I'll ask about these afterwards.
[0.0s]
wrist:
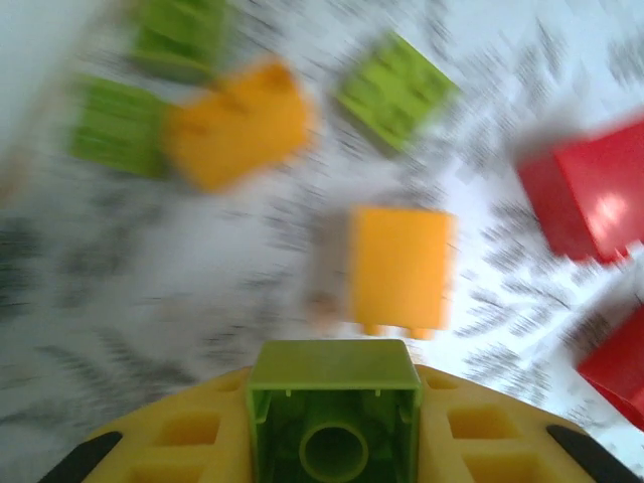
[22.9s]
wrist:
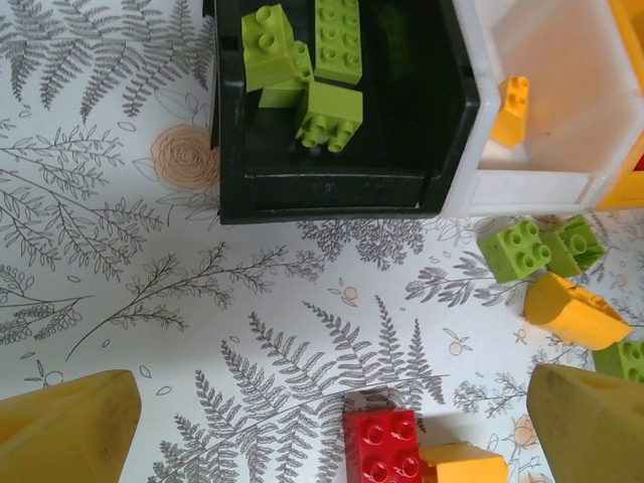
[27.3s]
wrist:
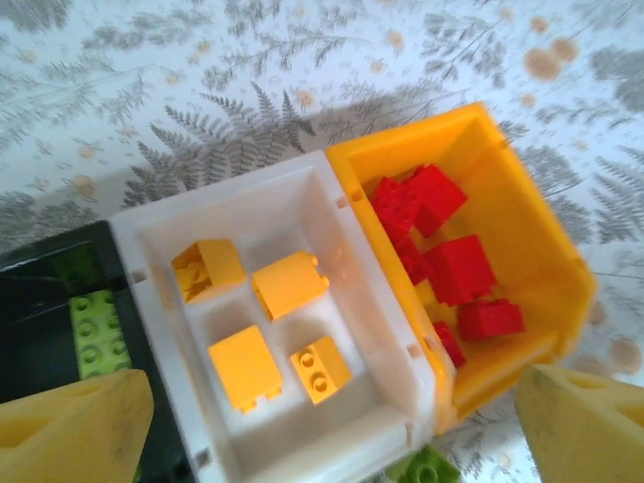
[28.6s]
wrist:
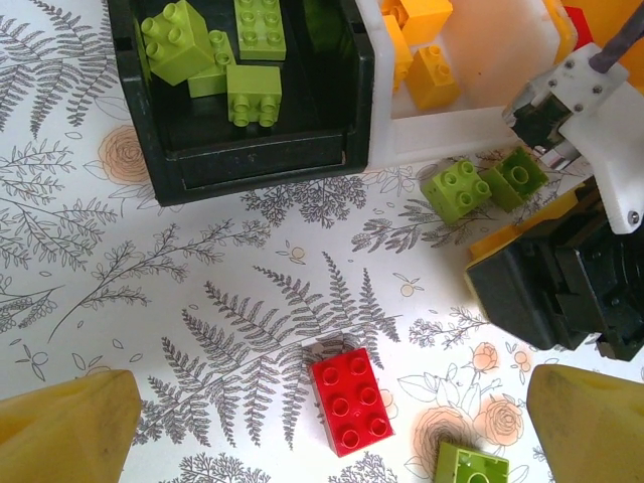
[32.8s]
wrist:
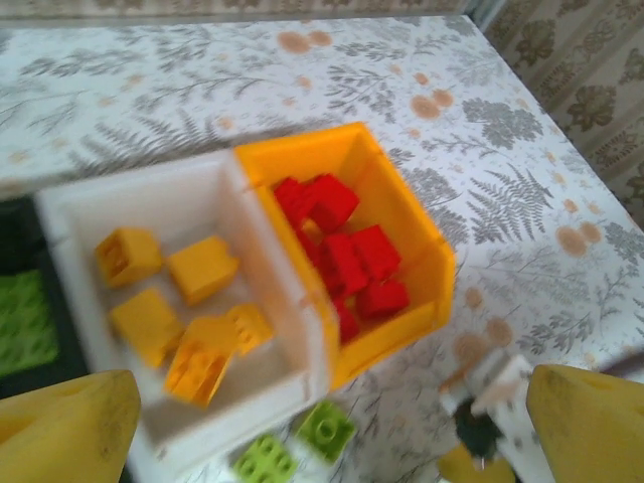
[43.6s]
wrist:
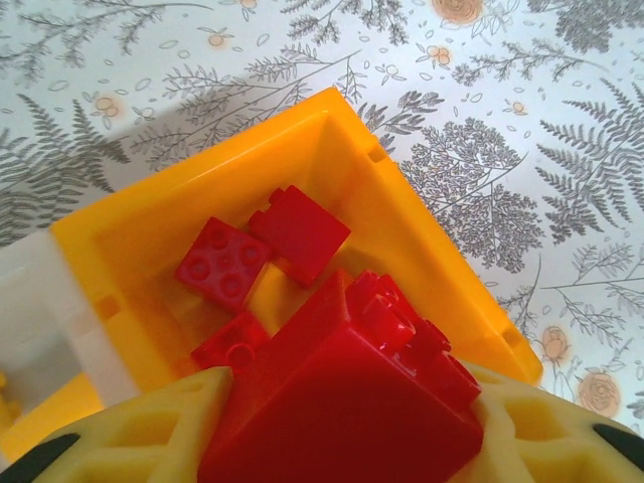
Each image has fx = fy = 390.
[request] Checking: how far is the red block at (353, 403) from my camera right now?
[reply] 69mm
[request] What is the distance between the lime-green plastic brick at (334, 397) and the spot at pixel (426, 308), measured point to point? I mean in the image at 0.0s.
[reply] 56mm
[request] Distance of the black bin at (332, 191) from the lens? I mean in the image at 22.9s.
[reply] 194mm
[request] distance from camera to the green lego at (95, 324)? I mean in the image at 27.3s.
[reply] 237mm
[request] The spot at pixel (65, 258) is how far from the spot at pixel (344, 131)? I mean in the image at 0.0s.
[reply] 132mm
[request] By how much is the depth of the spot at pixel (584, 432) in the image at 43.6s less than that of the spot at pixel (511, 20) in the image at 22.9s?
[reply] 234mm
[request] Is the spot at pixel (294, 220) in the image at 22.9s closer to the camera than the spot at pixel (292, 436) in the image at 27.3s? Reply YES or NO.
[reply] YES
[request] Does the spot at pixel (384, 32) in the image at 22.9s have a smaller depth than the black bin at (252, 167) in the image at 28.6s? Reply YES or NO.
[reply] NO
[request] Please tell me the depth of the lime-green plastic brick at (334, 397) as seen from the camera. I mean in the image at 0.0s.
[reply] 81mm
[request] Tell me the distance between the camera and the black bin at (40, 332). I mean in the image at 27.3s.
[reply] 240mm
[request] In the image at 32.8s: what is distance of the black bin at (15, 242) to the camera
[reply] 235mm
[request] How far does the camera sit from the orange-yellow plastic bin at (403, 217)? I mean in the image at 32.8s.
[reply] 318mm
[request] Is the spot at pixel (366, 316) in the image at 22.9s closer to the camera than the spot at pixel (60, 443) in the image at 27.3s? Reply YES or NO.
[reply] NO
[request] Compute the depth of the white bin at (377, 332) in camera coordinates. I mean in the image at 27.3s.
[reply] 225mm
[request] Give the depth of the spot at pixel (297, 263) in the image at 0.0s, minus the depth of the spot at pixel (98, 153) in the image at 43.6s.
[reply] -55mm
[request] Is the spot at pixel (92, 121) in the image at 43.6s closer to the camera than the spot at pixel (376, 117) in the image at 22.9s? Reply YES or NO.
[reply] YES
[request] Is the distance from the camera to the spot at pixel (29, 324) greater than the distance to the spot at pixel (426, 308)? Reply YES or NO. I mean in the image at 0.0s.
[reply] YES
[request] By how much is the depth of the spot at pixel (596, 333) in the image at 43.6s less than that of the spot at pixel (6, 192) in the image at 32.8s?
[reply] 55mm
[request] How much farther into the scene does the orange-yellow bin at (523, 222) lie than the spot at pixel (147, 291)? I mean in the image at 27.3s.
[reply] 69mm
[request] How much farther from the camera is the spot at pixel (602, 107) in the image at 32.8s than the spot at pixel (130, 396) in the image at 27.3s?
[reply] 482mm
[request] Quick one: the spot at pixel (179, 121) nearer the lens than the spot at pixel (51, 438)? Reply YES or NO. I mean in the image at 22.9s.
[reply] NO
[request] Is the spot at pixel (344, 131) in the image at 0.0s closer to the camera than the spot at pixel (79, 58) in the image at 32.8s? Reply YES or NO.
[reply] YES
